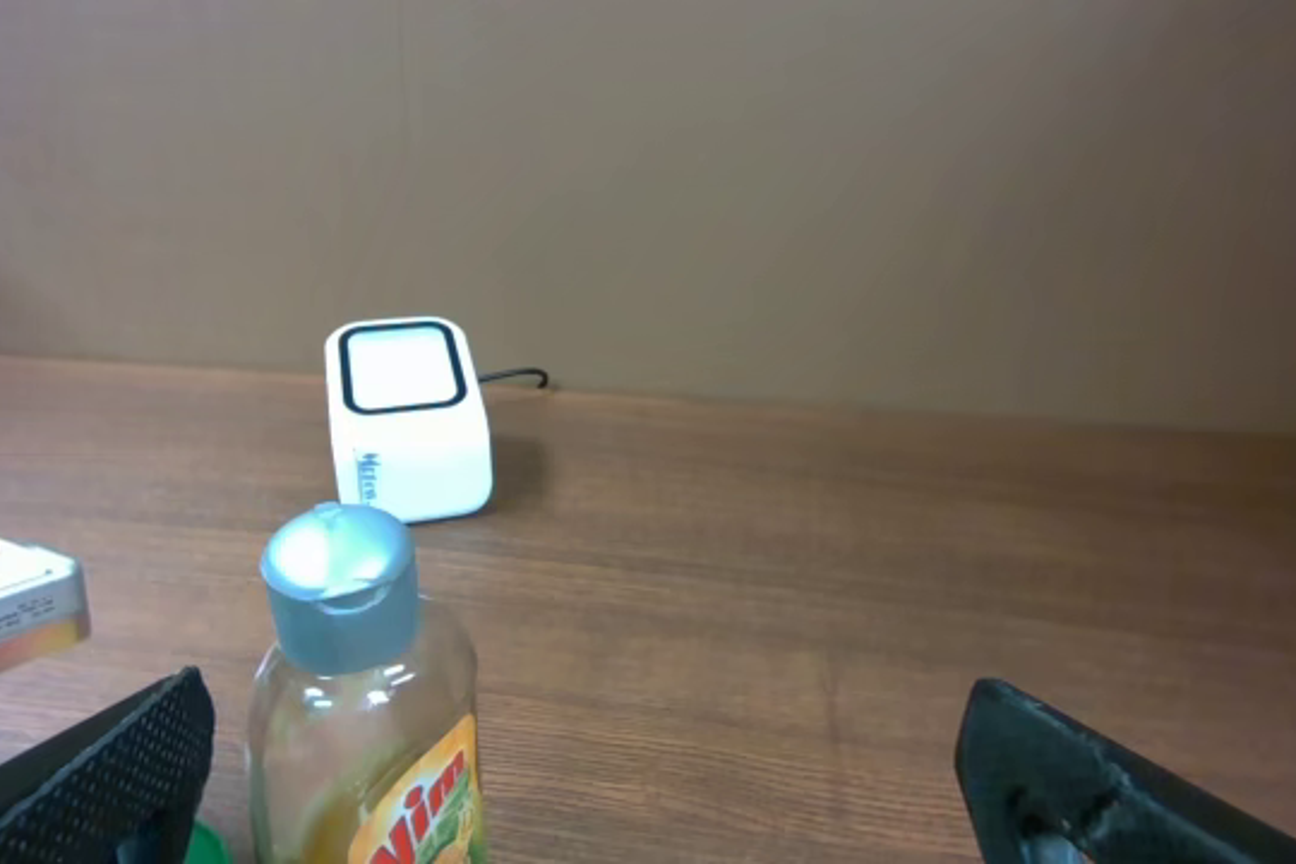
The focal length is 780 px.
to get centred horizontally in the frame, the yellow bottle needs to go right.
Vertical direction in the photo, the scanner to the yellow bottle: down.
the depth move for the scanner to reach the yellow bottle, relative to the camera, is closer
